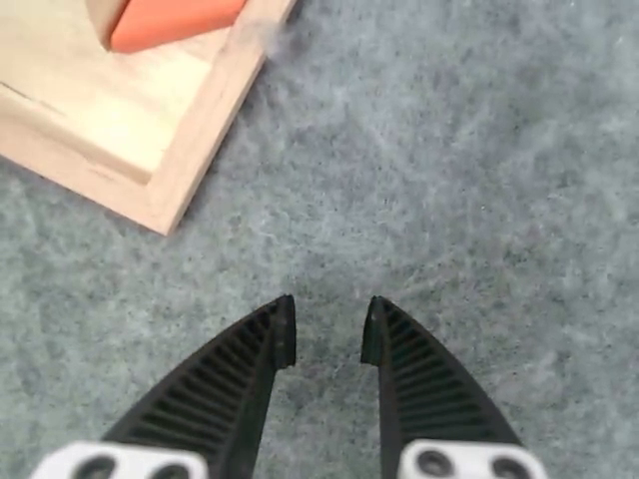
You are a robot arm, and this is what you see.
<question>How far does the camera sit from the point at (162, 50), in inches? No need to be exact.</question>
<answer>Looks like 5 in.</answer>
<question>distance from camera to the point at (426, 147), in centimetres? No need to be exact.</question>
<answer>Close to 14 cm.</answer>
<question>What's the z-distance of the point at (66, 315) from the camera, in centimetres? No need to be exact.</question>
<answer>Depth: 13 cm.</answer>
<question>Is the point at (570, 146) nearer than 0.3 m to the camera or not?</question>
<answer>yes</answer>
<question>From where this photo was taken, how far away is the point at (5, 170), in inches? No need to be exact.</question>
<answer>Close to 5 in.</answer>
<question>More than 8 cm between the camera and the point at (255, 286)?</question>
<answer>yes</answer>
